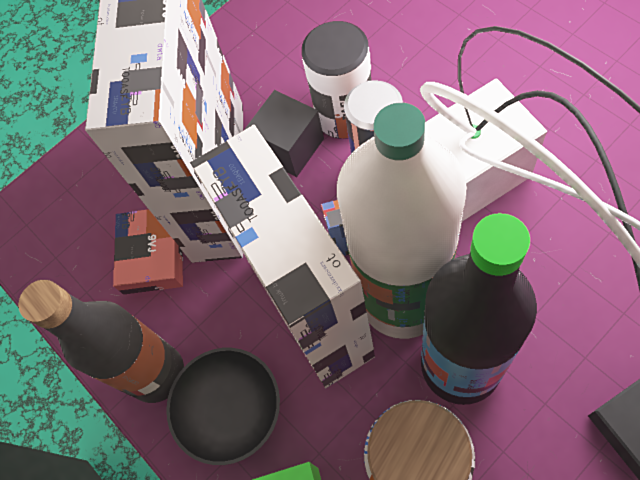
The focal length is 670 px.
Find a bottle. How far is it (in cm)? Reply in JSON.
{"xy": [478, 313], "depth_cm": 42.5}
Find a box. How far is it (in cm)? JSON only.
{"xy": [289, 253], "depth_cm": 46.7}
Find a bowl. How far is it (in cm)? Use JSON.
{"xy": [223, 406], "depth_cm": 64.6}
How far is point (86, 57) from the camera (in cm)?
192.6
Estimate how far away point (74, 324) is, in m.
0.484
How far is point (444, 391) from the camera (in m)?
0.594
